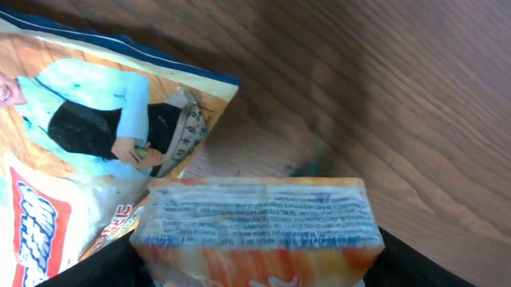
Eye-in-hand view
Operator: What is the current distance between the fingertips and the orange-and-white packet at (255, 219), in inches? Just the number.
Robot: 0.9
